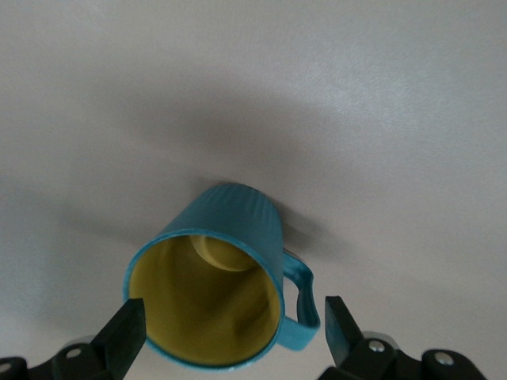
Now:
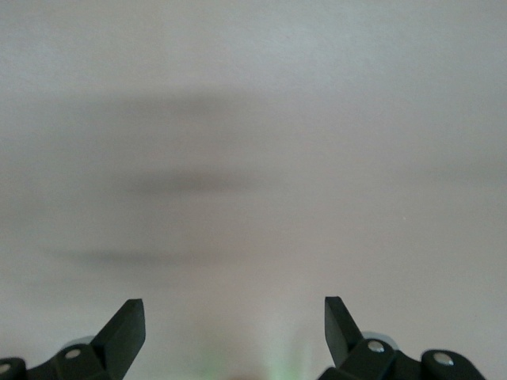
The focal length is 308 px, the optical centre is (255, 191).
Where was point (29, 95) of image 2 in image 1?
out of view
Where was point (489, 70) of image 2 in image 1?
out of view
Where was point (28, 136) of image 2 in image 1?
out of view
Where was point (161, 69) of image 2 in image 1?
out of view
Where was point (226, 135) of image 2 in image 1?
[189, 100]
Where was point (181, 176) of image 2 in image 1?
[75, 143]
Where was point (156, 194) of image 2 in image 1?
[18, 155]
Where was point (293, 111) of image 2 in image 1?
[342, 110]
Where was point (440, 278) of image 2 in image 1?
out of view
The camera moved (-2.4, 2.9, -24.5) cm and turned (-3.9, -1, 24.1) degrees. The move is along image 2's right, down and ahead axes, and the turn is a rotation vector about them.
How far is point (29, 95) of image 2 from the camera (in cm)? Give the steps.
In image 1: out of view, so can't triangulate
Estimated depth: about 43.0 cm
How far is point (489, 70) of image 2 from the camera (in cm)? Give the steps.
In image 1: out of view, so can't triangulate
Estimated depth: about 42.5 cm
